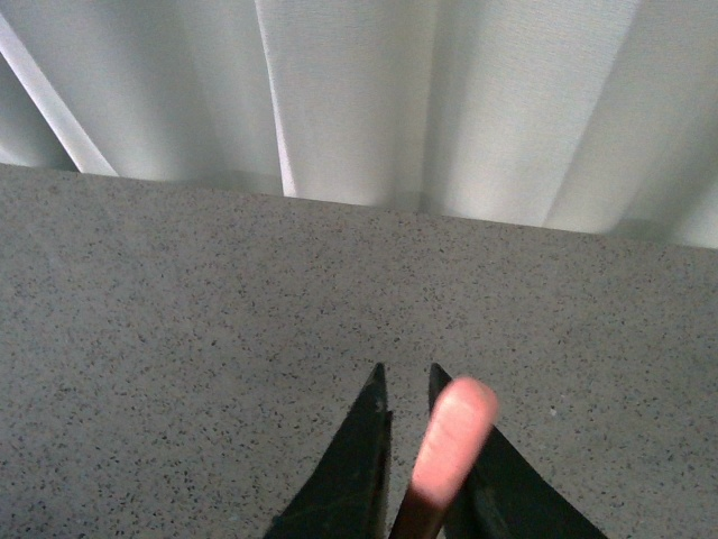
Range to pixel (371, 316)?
Looks like 0.319 metres.
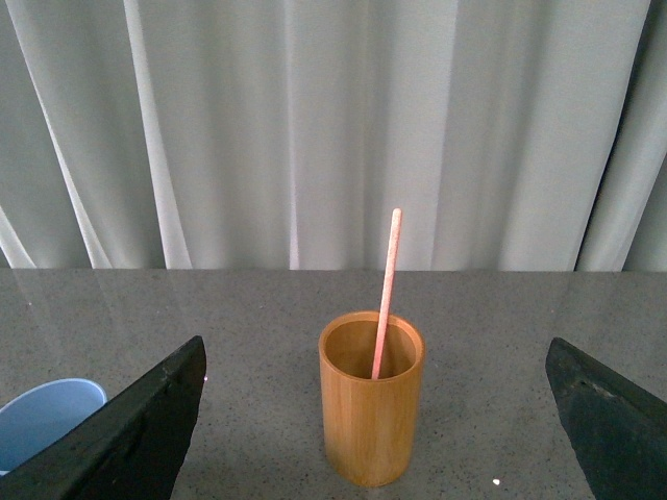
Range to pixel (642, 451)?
Looks like 0.073 metres.
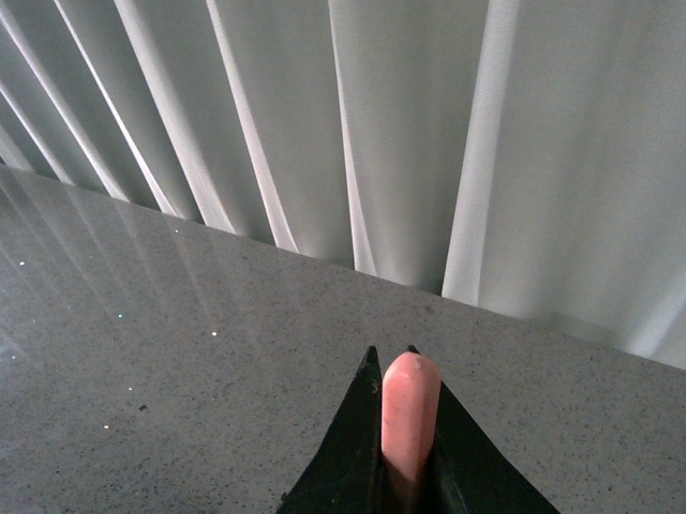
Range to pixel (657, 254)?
Looks like 0.390 metres.
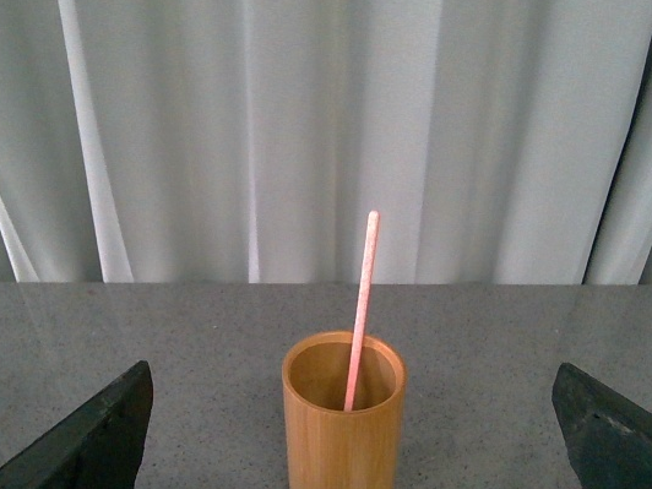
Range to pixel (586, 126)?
Looks like 0.580 metres.
